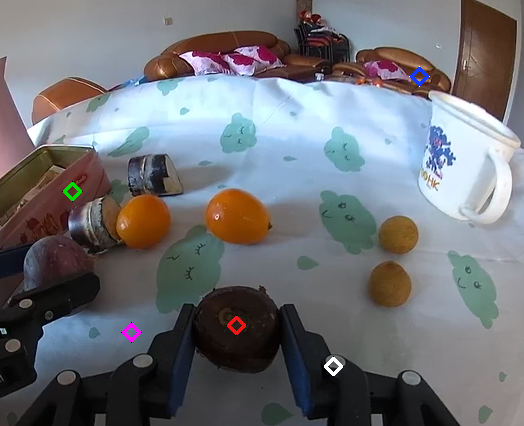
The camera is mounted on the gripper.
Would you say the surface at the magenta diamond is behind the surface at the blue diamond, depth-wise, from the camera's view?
No

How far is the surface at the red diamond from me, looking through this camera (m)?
0.098

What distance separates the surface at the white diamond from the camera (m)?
0.070

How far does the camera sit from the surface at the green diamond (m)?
0.190

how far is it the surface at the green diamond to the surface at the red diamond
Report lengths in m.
0.198

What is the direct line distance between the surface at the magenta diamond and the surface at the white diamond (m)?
0.112

